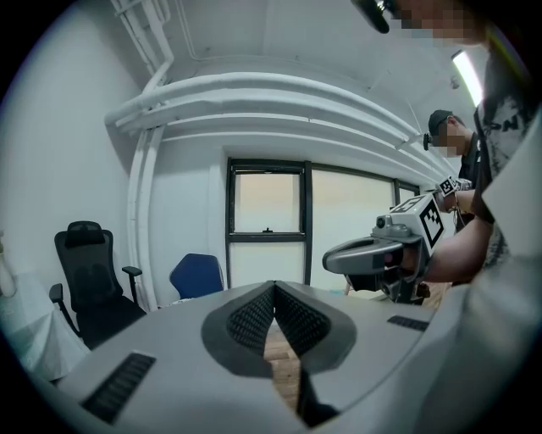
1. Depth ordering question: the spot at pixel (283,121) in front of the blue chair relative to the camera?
no
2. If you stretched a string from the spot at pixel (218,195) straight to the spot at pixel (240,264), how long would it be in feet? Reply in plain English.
It comes to 2.7 feet.
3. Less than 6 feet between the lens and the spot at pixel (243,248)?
yes
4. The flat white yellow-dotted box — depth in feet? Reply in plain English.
This photo doesn't show any flat white yellow-dotted box.
